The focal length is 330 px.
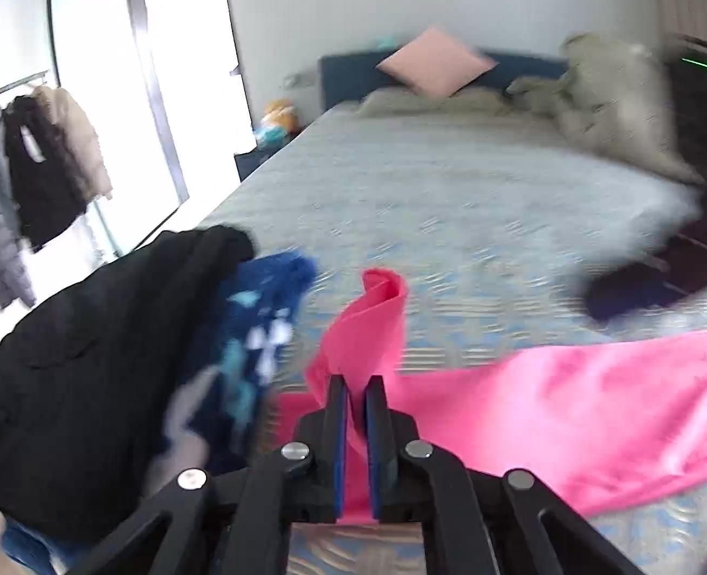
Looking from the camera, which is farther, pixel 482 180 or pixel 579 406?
pixel 482 180

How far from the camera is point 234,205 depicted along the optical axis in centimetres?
58.2

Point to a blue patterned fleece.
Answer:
(260, 329)

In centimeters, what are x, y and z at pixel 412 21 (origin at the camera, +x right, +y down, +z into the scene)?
(34.1, -158.3, 148.3)

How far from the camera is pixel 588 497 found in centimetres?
12.7

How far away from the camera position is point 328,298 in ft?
1.073

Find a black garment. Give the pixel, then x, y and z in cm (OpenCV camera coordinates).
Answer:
[71,366], at (-16.7, 4.4, 13.9)

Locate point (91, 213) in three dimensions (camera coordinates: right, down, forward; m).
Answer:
(-1.491, -0.446, 1.432)

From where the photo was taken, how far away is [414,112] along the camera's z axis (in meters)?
1.274

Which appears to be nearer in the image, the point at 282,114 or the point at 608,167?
the point at 608,167

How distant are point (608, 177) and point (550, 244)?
46.0 cm

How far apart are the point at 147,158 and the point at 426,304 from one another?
239.5cm

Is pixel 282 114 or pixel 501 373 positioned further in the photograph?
pixel 282 114

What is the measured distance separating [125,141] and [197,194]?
870 millimetres

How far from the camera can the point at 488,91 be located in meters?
1.296

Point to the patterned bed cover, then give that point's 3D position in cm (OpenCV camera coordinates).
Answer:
(475,221), at (16.8, -9.3, 43.3)

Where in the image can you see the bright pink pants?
(610, 410)

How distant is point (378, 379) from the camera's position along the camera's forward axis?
11.4 centimetres

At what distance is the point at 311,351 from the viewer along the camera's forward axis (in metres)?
0.269

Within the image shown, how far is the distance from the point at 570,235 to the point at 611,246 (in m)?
0.066

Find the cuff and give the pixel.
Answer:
(378, 307)

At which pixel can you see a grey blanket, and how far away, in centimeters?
(599,102), 63.8 centimeters

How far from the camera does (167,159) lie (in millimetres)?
2096
